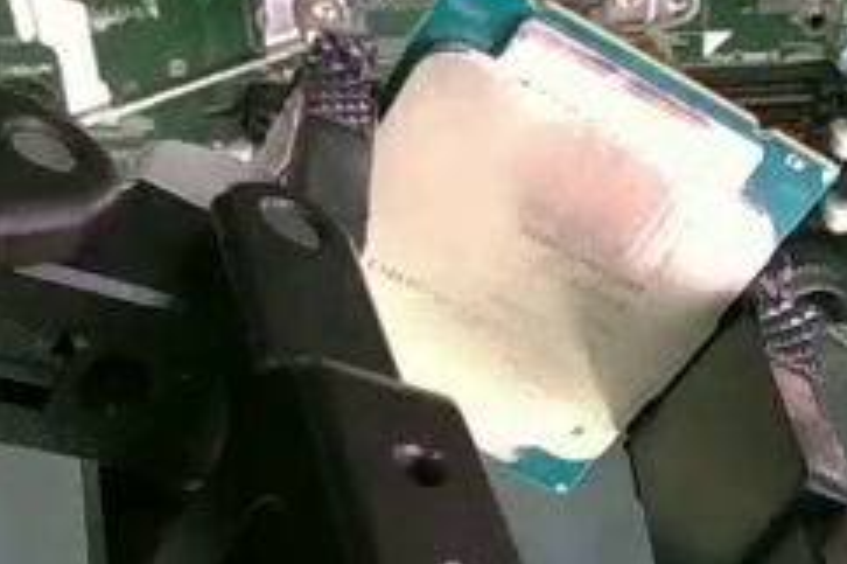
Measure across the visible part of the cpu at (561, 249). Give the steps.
Real size ≈ 4.3 cm
Edges: (372, 138), (710, 337)
Size in pixels = √((710 − 372)² + (337 − 138)²) = 392 px
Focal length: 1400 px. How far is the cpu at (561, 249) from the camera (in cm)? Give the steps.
Depth = focal length × real size / size in pixels = 1400 × 4.3 / 392 = 15.4 cm
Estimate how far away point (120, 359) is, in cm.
10.4
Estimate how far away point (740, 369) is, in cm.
14.5
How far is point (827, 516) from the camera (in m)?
0.13
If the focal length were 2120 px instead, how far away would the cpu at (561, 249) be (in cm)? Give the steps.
Depth = focal length × real size / size in pixels = 2120 × 4.3 / 392 = 23.3 cm
